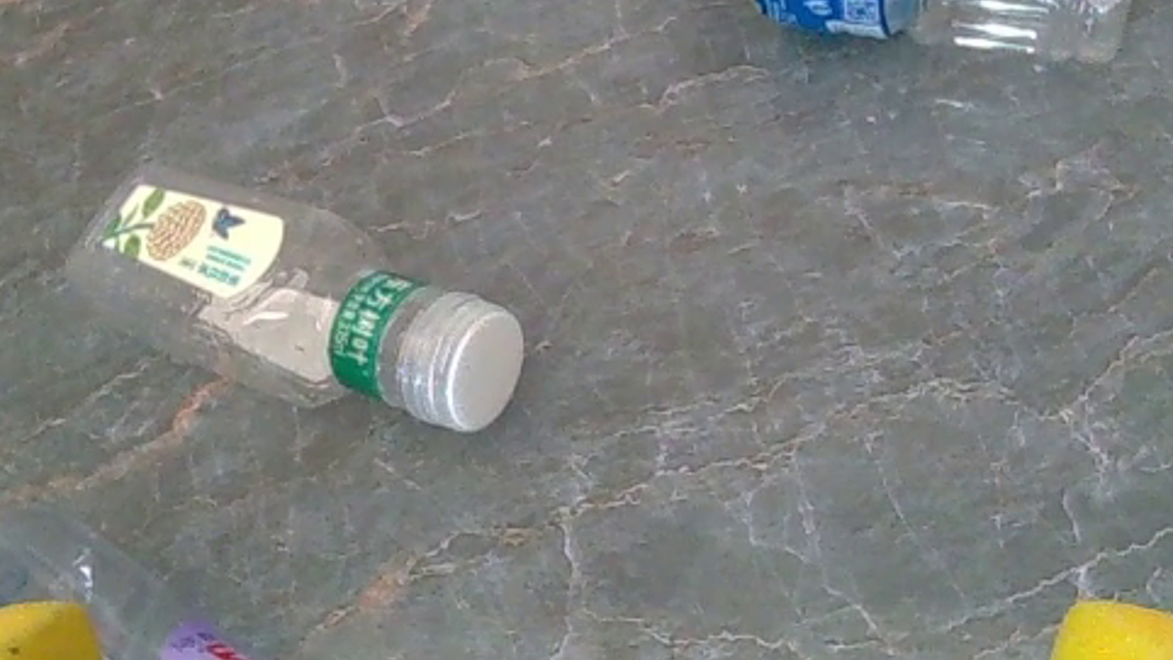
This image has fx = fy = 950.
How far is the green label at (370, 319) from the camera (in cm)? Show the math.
Real size ≈ 3.8 cm
Opposite edges: (346, 386), (389, 272)
Apparent size = √((389 − 346)² + (386 − 272)²) = 122 px
Distance from the camera = focal length × real size ÷ apparent size = 950 × 3.8 ÷ 122 = 29.6 cm
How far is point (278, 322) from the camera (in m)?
0.295
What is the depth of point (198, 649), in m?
0.257
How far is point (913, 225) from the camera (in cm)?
30.6
